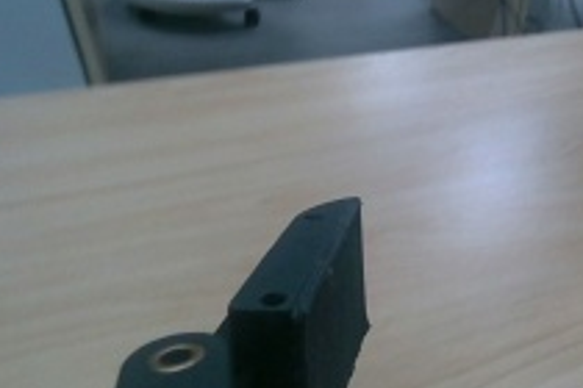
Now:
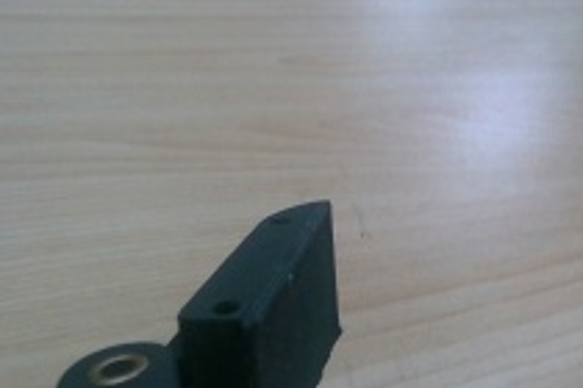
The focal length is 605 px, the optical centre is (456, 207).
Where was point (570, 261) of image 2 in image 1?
[518, 350]
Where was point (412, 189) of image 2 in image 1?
[379, 305]
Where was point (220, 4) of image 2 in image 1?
[205, 156]
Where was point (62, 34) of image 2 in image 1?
[75, 208]
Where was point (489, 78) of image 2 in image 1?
[443, 188]
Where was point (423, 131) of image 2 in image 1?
[386, 249]
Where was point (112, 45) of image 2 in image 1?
[117, 212]
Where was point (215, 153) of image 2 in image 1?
[211, 298]
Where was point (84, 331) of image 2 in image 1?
out of view
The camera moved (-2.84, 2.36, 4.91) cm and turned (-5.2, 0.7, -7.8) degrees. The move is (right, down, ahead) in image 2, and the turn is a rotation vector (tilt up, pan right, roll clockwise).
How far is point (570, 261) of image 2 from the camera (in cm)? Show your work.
In image 1: (518, 350)
Lens distortion: small
Corrected for the turn = (518, 350) rotated by (5.2, -0.7, 7.8) degrees = (494, 300)
Parallax in x = 494 - 570 = -76 px
Pixels from centre = 494 - 456 = 38 px
Depth = (focal length * move right - pixels from centre * move ahead) / parallax = (605 * (-2.84) - 38 * 4.91) / (-76) = (-1718.2 - 186.58) / (-76) = -1904.78 / (-76) = 25.1 cm
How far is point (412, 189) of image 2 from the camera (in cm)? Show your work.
In image 1: (379, 305)
Lens distortion: small
Corrected for the turn = (379, 305) rotated by (5.2, -0.7, 7.8) degrees = (363, 238)
Parallax in x = 363 - 412 = -49 px
Pixels from centre = 363 - 456 = -93 px
Depth = (focal length * move right - pixels from centre * move ahead) / parallax = (605 * (-2.84) - (-93) * 4.91) / (-49) = (-1718.2 - (-456.63)) / (-49) = -1261.57 / (-49) = 25.7 cm
